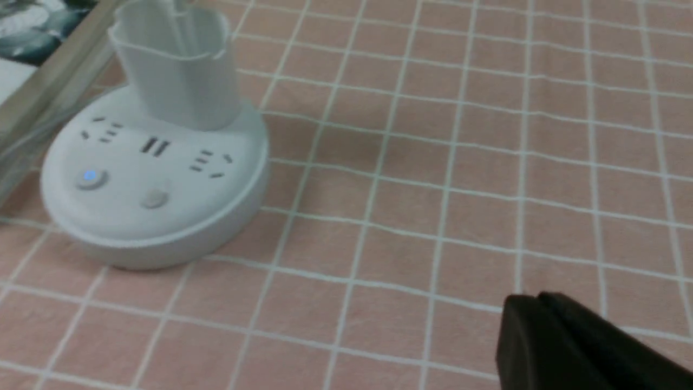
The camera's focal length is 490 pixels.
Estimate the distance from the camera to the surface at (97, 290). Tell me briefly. 0.272 metres.
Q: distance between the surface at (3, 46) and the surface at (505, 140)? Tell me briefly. Straight line: 0.349 metres.
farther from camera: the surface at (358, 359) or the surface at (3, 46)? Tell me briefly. The surface at (3, 46) sits farther back.
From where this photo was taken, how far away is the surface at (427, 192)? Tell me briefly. I'd say 0.317 metres.
